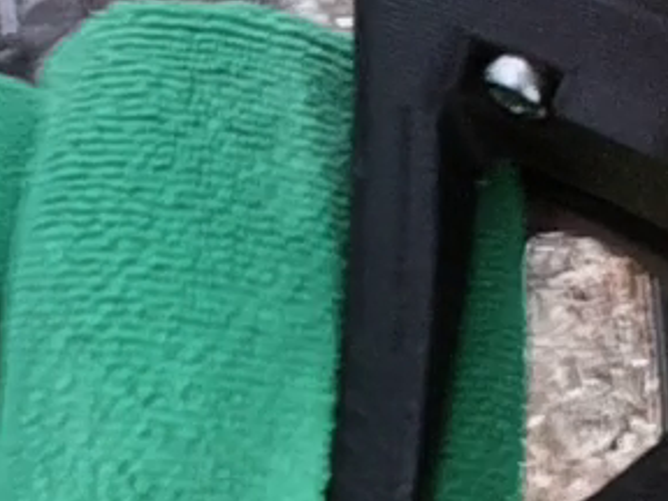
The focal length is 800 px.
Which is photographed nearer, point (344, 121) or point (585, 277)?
point (344, 121)

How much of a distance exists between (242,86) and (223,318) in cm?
2.4

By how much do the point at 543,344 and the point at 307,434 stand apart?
0.119 meters

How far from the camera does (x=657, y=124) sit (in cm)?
6.3

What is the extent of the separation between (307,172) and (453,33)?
20mm

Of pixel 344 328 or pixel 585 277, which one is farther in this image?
pixel 585 277

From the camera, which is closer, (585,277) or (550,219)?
(550,219)

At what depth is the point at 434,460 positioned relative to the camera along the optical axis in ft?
0.250

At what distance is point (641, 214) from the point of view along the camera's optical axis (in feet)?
0.240

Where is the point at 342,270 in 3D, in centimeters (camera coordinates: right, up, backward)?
(0.1, -0.2, -7.9)

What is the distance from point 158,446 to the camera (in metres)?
0.072

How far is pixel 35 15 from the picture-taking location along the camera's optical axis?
13.5 centimetres

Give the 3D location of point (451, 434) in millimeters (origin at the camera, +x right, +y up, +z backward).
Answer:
(12, -18, -78)

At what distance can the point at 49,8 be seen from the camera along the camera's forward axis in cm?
13.7

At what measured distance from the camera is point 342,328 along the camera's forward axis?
0.078 m

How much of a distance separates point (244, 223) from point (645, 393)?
160 millimetres

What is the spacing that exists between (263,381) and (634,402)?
0.499ft

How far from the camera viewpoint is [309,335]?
0.077m

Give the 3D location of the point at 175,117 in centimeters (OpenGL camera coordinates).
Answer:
(-1.6, 1.4, -7.8)

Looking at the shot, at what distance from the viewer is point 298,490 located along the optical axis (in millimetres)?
74

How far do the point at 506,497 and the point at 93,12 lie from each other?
0.113 metres
